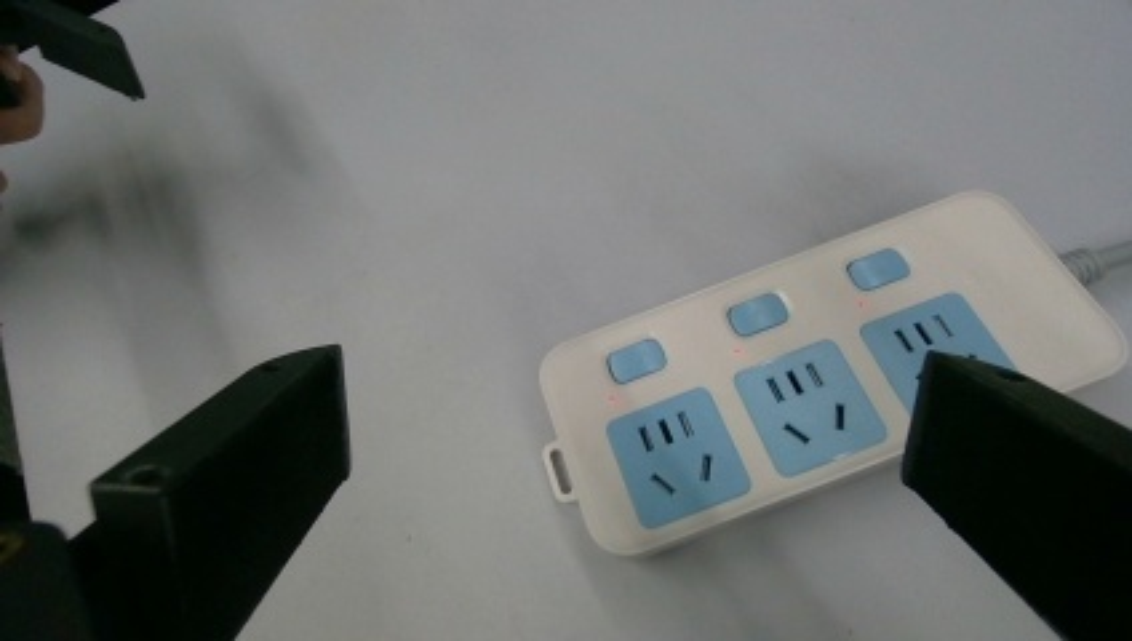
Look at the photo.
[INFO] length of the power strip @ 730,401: 175mm.
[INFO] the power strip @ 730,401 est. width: 69mm.
